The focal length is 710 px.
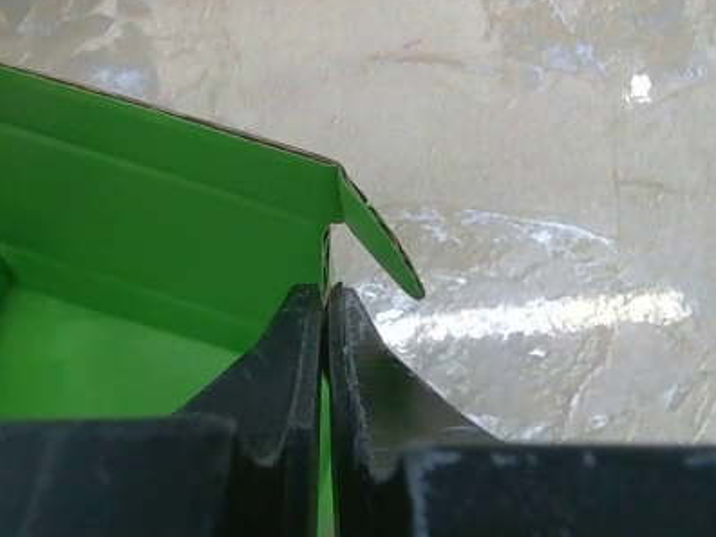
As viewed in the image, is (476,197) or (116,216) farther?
(476,197)

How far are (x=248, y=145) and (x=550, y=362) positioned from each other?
0.14 meters

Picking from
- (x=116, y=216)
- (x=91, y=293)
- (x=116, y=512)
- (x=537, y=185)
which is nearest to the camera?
(x=116, y=512)

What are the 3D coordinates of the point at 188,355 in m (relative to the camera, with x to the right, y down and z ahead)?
(-0.054, 0.027, 0.226)

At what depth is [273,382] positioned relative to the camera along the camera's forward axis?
9.4cm

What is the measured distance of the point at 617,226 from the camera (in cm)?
23.5

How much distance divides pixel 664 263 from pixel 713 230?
2.0cm

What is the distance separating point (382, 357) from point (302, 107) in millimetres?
164

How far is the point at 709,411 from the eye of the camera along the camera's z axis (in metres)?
0.22

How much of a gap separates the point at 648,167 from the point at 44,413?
0.696 feet

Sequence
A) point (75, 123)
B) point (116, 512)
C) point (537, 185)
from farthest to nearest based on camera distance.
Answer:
point (537, 185) → point (75, 123) → point (116, 512)

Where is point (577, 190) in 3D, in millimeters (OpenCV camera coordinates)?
(73, -26, 239)

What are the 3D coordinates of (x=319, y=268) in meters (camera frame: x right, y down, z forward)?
(-0.009, 0.000, 0.157)

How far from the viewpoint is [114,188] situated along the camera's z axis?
6.10 inches

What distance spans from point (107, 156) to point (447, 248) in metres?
0.12

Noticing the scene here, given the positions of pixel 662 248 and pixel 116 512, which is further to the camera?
pixel 662 248

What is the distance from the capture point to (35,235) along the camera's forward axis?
19.3cm

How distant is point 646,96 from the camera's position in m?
0.25

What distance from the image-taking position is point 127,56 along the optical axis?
261mm

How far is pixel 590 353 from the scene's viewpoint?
0.23 meters

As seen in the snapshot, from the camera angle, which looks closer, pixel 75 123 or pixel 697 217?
pixel 75 123

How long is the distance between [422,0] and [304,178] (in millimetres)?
159

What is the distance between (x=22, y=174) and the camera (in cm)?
16.3
